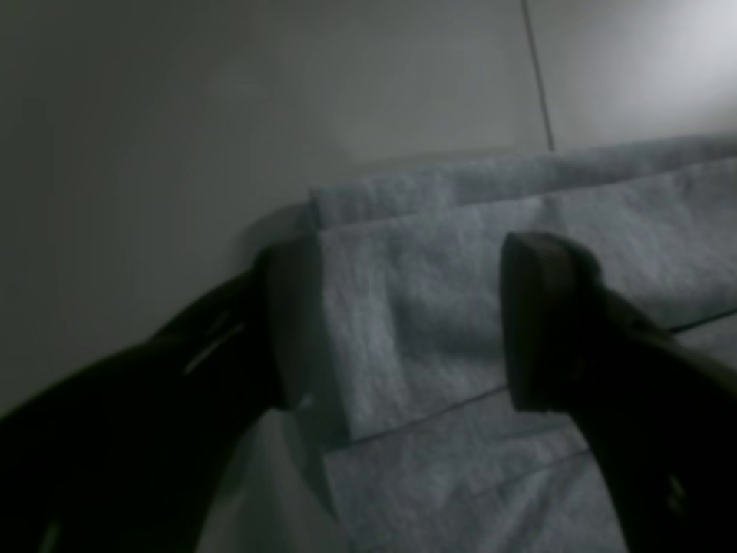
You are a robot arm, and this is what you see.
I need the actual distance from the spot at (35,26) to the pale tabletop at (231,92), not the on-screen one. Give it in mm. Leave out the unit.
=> 65
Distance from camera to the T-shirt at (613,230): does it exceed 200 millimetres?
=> no
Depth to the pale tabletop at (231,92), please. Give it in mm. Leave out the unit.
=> 164
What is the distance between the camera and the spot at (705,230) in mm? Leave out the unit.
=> 172
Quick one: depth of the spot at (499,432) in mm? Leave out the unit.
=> 163
